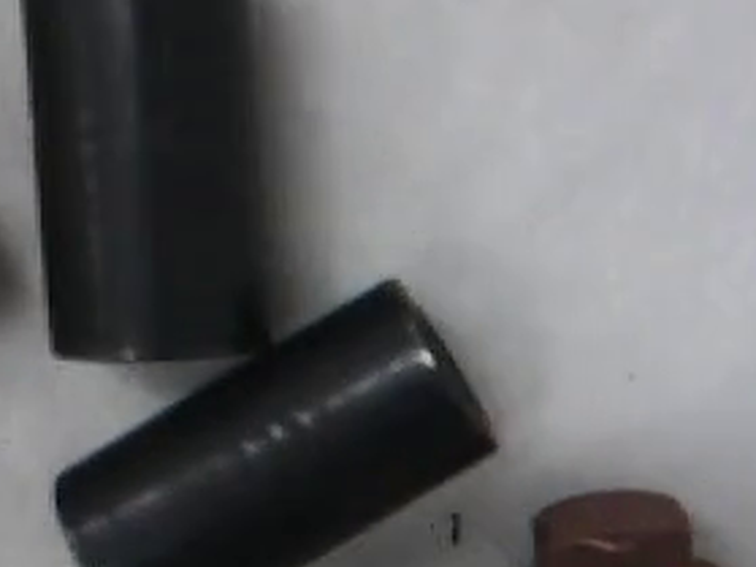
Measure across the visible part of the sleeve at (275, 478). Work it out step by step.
Real size ~ 1.7 cm
Opposite edges: (216, 378), (321, 555)
Size in pixels = sqrt((321 - 216)**2 + (555 - 378)**2) = 206 px
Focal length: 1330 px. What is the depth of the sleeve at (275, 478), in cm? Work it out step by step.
Distance from the camera = focal length * real size / size in pixels = 1330 * 1.7 / 206 = 11.0 cm
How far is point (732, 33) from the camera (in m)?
0.122
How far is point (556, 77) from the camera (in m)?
0.121
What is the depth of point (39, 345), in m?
0.119
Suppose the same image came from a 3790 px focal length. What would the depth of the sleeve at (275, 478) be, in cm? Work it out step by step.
Distance from the camera = focal length * real size / size in pixels = 3790 * 1.7 / 206 = 31.3 cm
